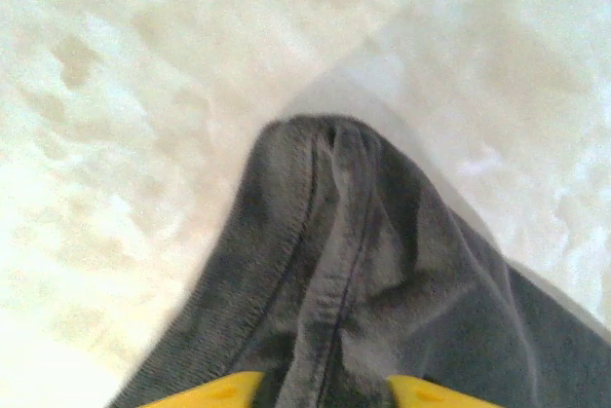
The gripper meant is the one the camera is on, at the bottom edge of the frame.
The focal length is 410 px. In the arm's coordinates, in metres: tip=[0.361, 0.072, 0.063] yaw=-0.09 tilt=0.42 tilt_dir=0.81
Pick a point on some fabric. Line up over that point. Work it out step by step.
Fabric: pixel (343, 280)
Spot straight below the gripper: (301, 351)
Gap right in the image ~ 0.012 m
Gap up in the image ~ 0.021 m
Image right, in the arm's axes = (cos(yaw), sin(yaw)) = (cos(-0.09), sin(-0.09)) = (0.996, -0.090)
Image up, in the arm's axes = (-sin(yaw), cos(yaw)) = (0.090, 0.996)
Move = gap right * image right + gap up * image up = 0.012 * (0.996, -0.090) + 0.021 * (0.090, 0.996) = (0.014, 0.020) m
New position = tip + move = (0.361, 0.072) + (0.014, 0.020) = (0.375, 0.092) m
Distance to move = sqrt(0.014**2 + 0.020**2) = 0.024 m
Lined up already (within 0.02 m)? 0.024 >= 0.02, so no
